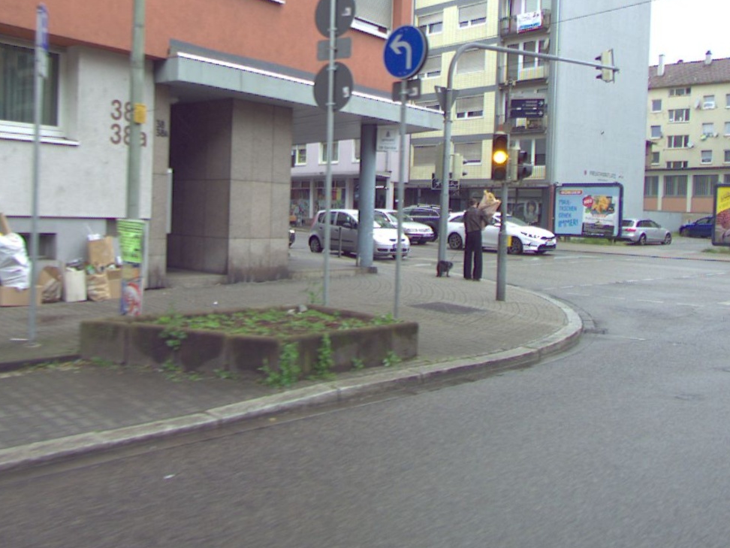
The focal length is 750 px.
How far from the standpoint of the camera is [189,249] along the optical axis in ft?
44.7

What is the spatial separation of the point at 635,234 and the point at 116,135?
36274 mm

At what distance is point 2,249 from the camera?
9091 millimetres

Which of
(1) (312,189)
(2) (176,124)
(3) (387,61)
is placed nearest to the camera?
(3) (387,61)

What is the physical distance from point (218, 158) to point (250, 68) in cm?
176

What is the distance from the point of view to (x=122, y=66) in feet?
35.3

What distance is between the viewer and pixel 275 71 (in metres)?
12.6

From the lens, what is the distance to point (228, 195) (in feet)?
42.5

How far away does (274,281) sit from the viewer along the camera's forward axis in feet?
44.4

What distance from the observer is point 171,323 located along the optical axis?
665 centimetres

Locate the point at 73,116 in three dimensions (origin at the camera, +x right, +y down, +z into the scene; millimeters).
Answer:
(-4237, -2196, 10250)

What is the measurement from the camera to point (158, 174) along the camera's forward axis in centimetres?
1156

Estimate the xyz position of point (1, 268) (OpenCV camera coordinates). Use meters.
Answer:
(-4.75, -0.04, 9.17)

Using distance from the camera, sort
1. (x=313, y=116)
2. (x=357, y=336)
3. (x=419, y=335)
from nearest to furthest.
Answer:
(x=357, y=336) < (x=419, y=335) < (x=313, y=116)

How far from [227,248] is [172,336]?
6.47 meters

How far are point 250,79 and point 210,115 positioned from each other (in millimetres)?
1340

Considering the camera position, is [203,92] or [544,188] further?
[544,188]

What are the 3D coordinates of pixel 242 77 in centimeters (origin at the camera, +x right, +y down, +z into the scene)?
(-202, -313, 1201)

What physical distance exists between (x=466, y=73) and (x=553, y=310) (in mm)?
36442

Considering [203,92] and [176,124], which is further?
[176,124]

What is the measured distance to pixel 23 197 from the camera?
962cm

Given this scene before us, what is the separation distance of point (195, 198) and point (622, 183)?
32339mm

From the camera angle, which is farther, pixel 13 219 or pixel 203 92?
pixel 203 92
